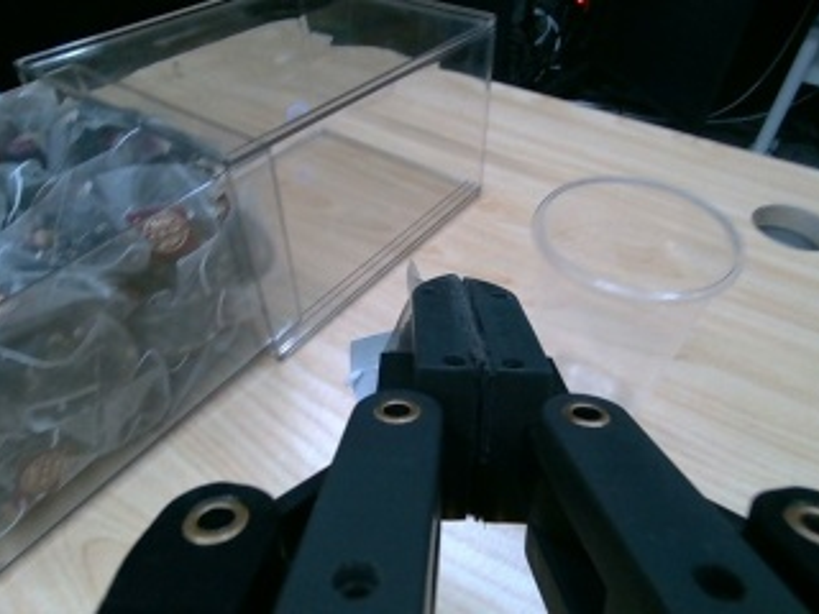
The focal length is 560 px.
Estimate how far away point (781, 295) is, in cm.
30.5
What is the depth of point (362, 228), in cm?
28.2
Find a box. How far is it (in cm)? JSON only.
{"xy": [287, 129], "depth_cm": 21.3}
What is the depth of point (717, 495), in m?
0.222
